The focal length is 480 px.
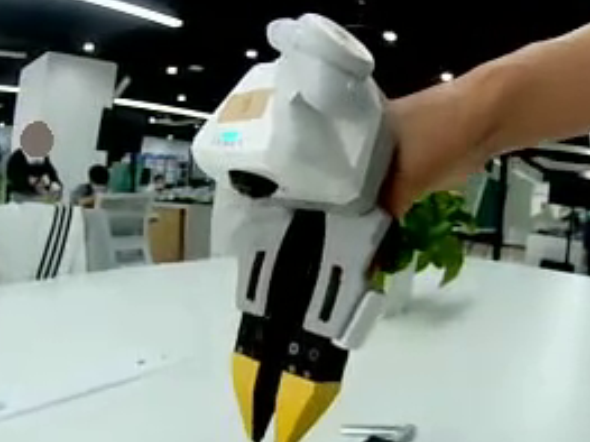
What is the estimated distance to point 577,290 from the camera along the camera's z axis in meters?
1.303

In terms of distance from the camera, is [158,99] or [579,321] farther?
[158,99]

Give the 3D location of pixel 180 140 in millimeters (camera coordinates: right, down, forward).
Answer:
(-1624, -1161, 6527)

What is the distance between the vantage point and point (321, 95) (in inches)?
7.14

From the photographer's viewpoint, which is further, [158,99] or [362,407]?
[158,99]

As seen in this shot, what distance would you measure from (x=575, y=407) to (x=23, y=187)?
13.746ft

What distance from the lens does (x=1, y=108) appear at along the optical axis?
560.4 centimetres

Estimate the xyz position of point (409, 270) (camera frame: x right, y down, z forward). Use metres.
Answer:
(0.215, 0.091, 0.872)

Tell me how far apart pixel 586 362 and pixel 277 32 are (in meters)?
0.704

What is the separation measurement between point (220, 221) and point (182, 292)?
91.5cm

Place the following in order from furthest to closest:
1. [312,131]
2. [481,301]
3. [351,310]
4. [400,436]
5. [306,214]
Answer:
[481,301] > [400,436] > [306,214] > [351,310] > [312,131]

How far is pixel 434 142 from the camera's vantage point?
229mm

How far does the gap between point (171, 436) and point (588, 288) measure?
1.455 meters

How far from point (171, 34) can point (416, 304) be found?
17.441ft

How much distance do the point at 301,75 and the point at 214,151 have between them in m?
0.049

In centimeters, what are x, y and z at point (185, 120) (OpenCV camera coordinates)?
(-158.2, -145.8, 656.8)

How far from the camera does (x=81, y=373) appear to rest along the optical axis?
0.523 metres

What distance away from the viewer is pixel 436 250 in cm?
85.8

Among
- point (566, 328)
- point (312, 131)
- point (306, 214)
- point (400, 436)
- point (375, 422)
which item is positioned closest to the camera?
point (312, 131)

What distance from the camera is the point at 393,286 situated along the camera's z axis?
2.765 feet

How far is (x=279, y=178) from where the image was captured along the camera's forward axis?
7.75 inches

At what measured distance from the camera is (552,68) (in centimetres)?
22.3

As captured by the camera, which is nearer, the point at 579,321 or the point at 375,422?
the point at 375,422
